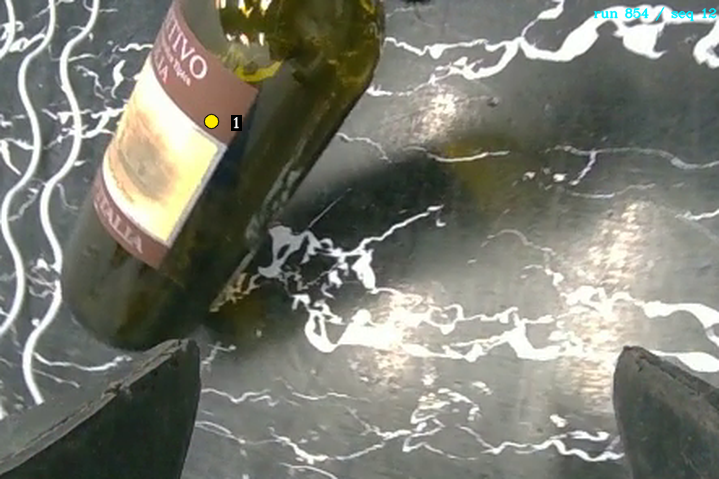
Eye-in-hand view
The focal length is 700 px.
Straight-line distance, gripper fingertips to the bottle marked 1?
13.5 cm.
